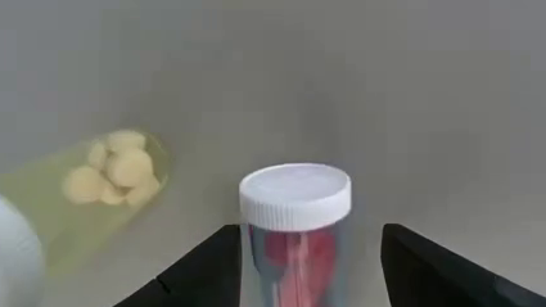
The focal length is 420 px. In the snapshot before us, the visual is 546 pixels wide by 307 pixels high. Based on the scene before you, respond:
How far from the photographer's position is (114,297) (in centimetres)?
13.9

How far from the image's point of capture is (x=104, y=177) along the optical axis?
0.101 m

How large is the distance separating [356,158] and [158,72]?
0.058 metres

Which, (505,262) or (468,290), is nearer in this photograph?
(468,290)

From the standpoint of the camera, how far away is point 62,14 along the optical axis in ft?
0.384

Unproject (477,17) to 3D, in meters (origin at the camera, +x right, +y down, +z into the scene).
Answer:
(0.047, -0.031, 0.096)

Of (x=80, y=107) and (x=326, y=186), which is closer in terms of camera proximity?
(x=326, y=186)

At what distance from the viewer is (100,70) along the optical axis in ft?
0.390

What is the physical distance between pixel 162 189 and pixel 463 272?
0.276 feet

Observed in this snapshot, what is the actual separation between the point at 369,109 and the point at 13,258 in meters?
0.082

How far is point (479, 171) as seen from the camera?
4.12 inches

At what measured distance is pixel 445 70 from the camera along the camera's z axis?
10.1 centimetres

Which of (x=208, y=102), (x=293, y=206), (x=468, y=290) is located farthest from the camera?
(x=208, y=102)

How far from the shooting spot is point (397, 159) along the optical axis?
0.355 feet

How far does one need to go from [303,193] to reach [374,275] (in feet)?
0.129

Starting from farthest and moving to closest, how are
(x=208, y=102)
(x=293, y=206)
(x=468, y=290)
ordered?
1. (x=208, y=102)
2. (x=293, y=206)
3. (x=468, y=290)

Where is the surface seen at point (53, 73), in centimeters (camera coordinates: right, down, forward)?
(-6.3, -2.3, 12.2)

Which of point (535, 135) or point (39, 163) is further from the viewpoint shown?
point (39, 163)

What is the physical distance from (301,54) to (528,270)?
8.2 cm

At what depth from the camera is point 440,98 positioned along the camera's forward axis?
0.102 m

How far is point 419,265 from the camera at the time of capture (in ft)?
0.268

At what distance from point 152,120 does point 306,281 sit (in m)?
0.061

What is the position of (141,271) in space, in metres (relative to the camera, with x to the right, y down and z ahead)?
(-0.042, 0.038, 0.134)
